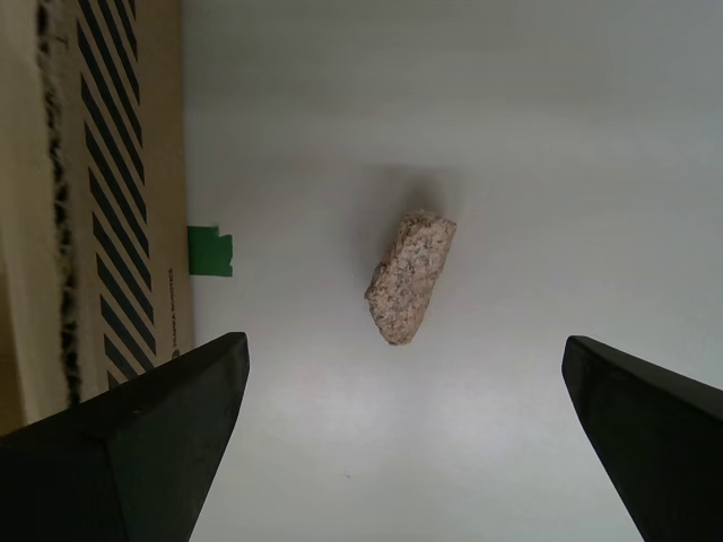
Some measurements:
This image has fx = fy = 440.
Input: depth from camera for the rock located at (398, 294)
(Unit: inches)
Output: About 7.7 in.
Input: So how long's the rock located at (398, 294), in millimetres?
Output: About 61 mm.
